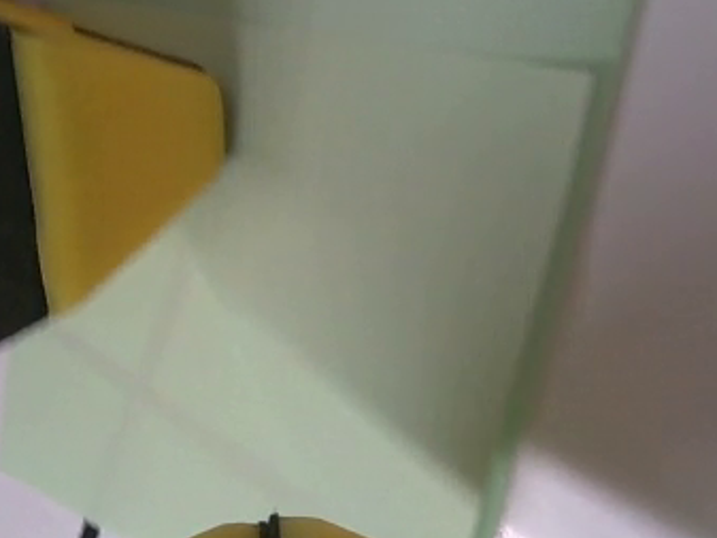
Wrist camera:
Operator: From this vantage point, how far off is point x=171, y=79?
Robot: The camera is 11.2 cm from point x=171, y=79.
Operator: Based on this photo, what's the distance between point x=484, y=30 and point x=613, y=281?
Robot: approx 3.6 cm
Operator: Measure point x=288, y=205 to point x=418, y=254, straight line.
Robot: It's about 2.1 cm.
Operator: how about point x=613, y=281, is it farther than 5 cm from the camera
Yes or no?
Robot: yes
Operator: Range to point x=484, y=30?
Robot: 11.2 cm, roughly.
